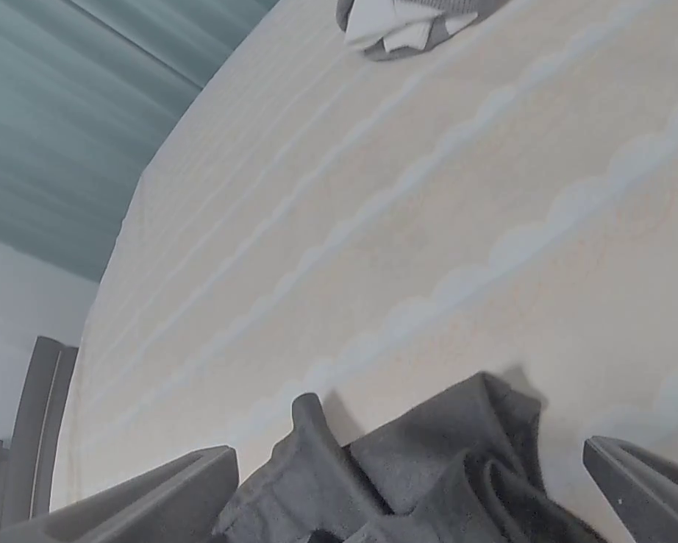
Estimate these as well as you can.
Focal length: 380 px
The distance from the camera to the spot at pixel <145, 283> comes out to 578 mm.
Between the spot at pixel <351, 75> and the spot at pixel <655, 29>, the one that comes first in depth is the spot at pixel <655, 29>.
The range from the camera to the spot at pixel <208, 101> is 946 mm.
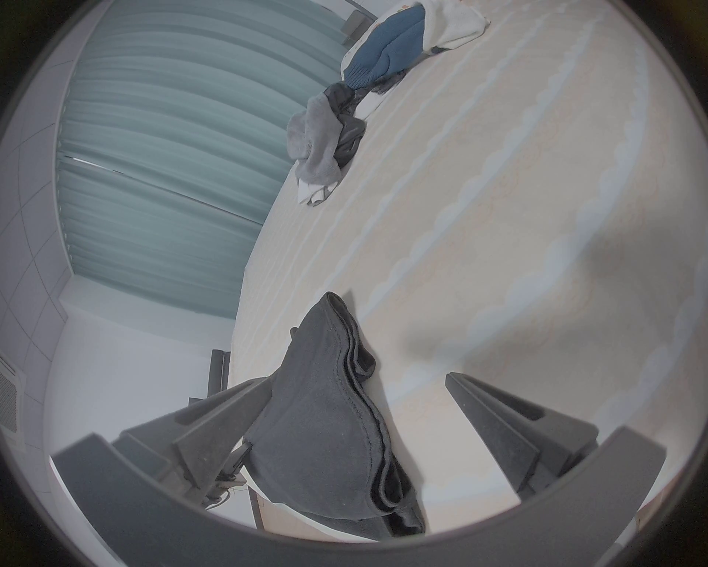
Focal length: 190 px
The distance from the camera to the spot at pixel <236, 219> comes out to 1458 mm.
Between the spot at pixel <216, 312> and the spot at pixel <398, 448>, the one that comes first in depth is the spot at pixel <398, 448>.
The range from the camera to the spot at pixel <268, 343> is 397 mm.
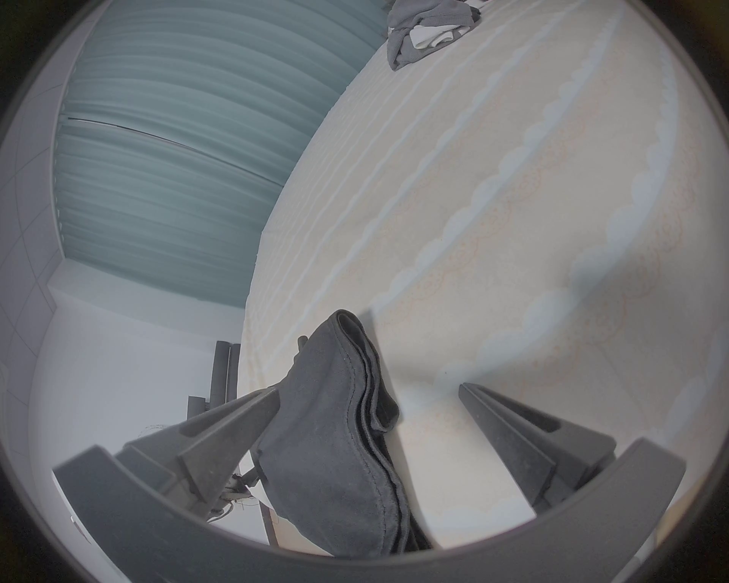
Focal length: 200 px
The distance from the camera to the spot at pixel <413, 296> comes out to 133 mm.
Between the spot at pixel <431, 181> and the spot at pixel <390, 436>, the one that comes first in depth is the spot at pixel <390, 436>.
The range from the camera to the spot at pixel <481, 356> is 88 mm.
